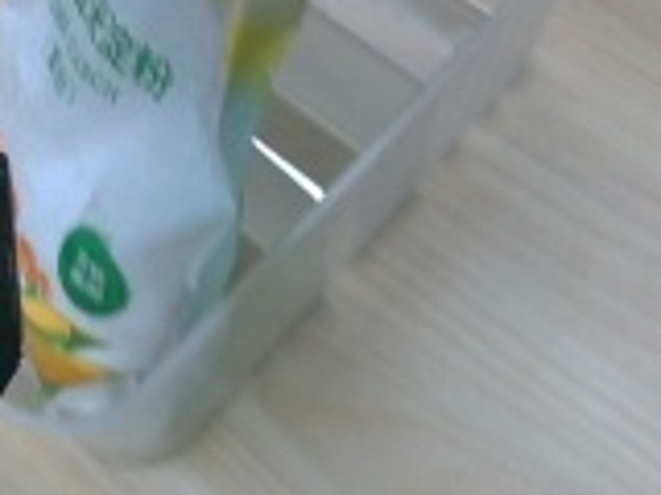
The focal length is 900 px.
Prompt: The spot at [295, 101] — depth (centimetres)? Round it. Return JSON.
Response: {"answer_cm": 33}

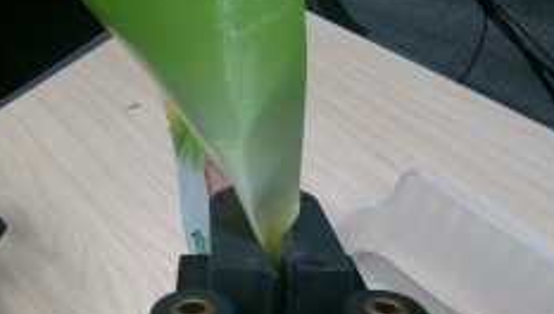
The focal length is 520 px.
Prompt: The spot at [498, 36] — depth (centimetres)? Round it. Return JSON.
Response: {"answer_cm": 149}

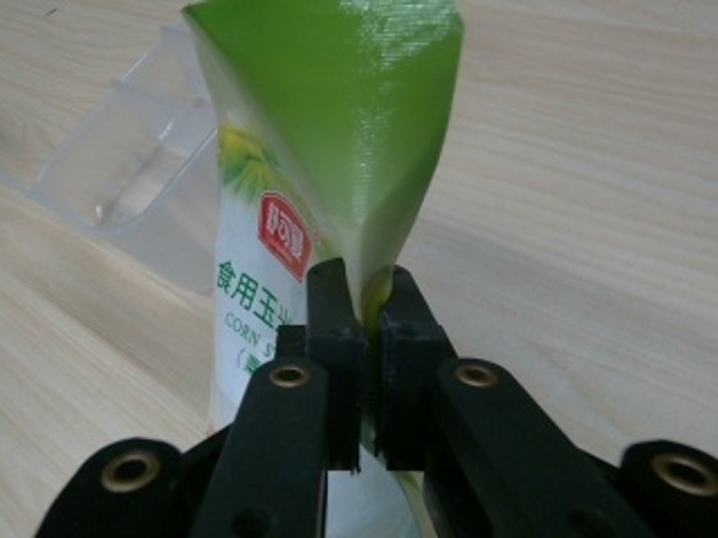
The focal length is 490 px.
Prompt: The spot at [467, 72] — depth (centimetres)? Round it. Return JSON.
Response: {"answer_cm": 33}

